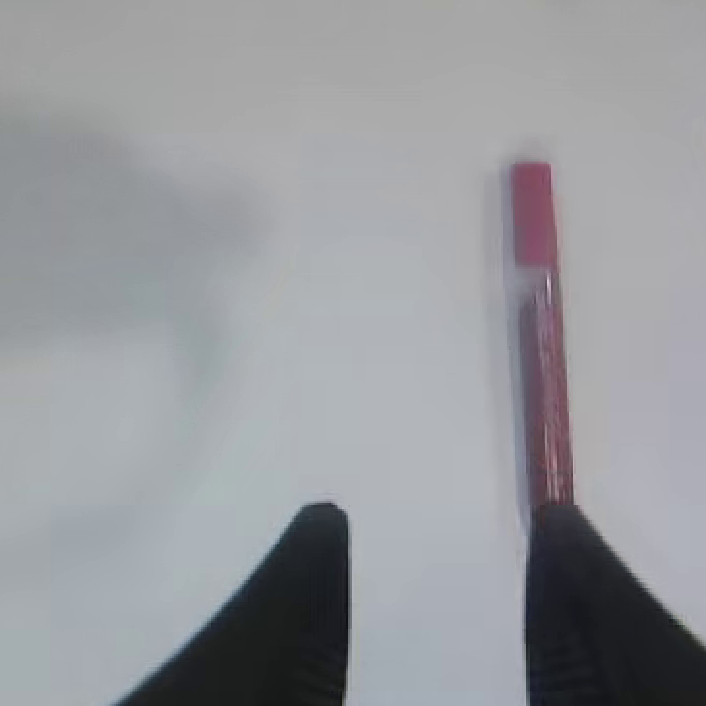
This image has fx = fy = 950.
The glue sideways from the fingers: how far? The lateral offset of the glue from the gripper fingertips is 3.3 centimetres to the right.
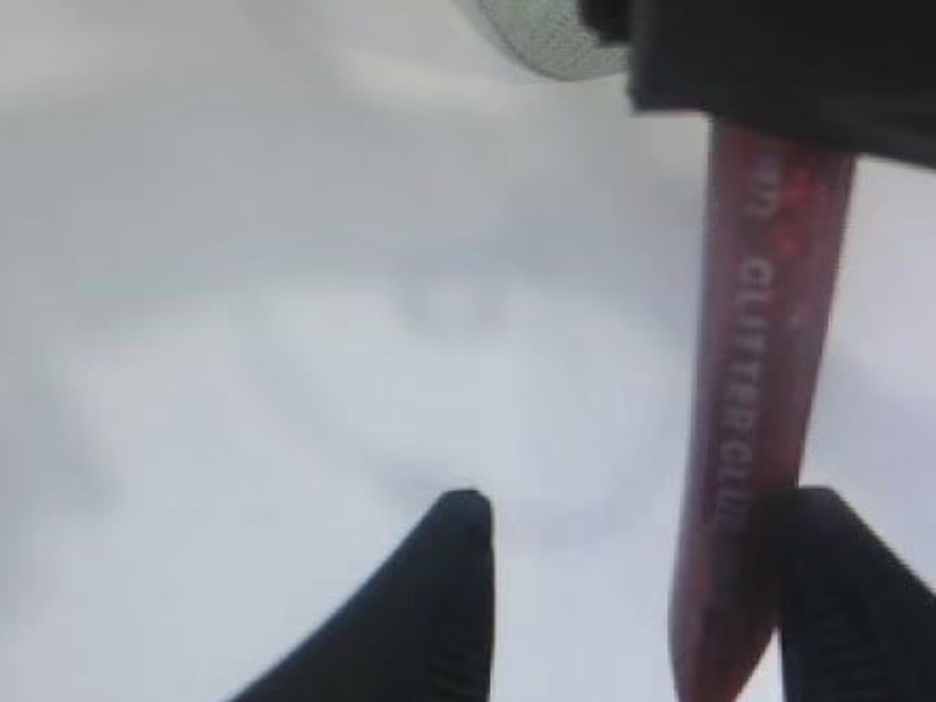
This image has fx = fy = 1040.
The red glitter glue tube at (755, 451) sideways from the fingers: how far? The lateral offset of the red glitter glue tube at (755, 451) from the gripper fingertips is 1.3 centimetres to the right.
